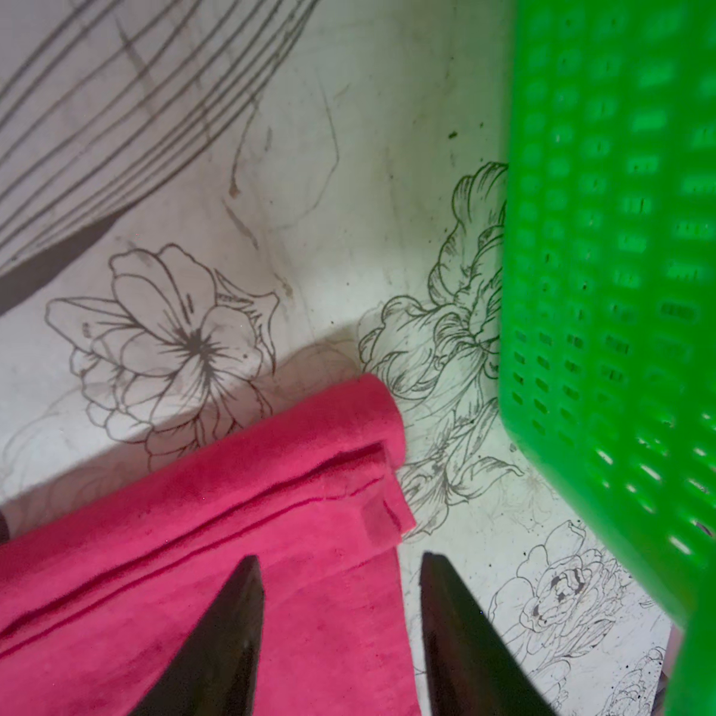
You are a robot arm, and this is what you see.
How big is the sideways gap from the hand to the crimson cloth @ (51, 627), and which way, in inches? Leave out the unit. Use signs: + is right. -2.9
